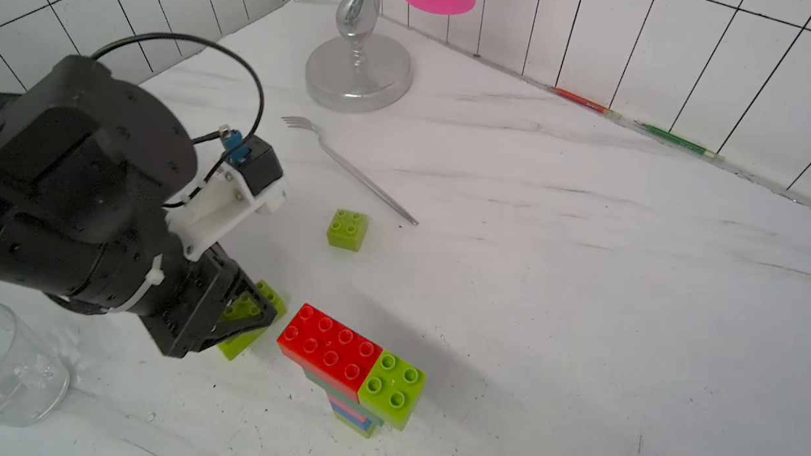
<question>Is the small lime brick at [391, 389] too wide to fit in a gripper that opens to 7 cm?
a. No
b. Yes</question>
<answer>a</answer>
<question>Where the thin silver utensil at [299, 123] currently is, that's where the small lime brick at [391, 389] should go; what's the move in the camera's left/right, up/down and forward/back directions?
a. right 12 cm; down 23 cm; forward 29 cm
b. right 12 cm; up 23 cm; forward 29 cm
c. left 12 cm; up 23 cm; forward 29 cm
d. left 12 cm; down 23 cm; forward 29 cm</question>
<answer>c</answer>
